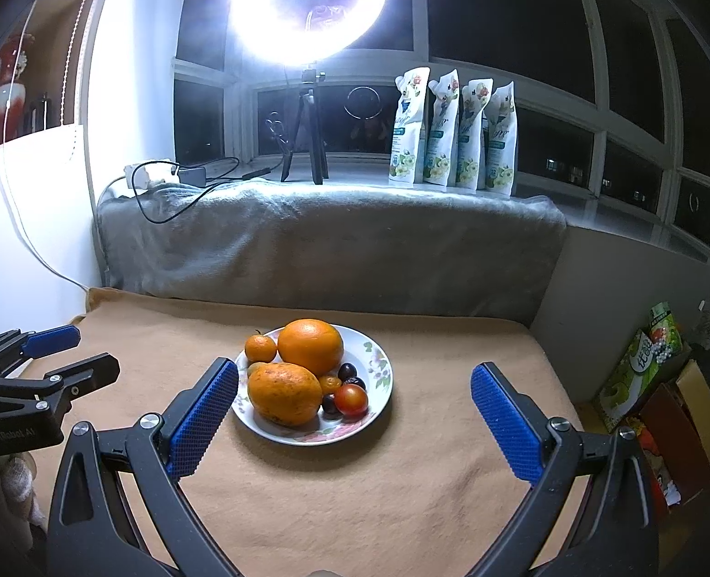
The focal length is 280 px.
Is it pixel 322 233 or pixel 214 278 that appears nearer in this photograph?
pixel 322 233

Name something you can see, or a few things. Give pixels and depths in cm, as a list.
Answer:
- tan blanket (351, 487): 20.4 cm
- power strip (151, 173): 35.7 cm
- tripod (314, 132): 40.1 cm
- red tomato (351, 400): 25.0 cm
- white floral plate (377, 364): 31.2 cm
- small mandarin (260, 349): 29.8 cm

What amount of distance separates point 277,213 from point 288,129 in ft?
0.592

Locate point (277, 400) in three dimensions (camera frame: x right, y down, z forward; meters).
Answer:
(-0.067, 0.096, 0.223)

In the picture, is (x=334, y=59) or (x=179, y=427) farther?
(x=334, y=59)

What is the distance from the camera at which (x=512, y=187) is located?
0.452 metres

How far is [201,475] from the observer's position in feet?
0.639

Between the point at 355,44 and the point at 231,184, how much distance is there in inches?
34.75

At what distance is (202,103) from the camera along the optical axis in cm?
75.2

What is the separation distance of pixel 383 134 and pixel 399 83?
577mm

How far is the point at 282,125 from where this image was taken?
390 millimetres

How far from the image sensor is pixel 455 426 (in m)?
0.258

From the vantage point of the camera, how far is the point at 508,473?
0.655ft

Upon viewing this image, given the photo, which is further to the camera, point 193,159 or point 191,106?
point 193,159

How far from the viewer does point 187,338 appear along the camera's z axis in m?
0.366

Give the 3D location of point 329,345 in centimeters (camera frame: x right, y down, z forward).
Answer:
(-2.8, 6.2, 30.0)

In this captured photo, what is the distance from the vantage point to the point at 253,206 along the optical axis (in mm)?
349

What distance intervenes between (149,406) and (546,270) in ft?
1.865
